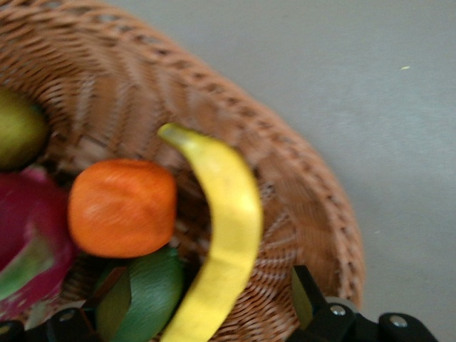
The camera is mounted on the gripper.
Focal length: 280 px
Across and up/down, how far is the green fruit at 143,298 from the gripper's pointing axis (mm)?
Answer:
50 millimetres left / 33 millimetres down
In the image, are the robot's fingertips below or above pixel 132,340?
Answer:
Above
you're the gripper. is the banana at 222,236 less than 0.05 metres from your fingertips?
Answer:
Yep
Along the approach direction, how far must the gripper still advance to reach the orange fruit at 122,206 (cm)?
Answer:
1.2 centimetres
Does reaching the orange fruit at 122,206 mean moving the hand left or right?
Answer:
Left
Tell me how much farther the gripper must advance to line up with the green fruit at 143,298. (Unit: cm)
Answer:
2.7 centimetres
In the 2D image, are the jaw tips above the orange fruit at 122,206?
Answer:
Nope
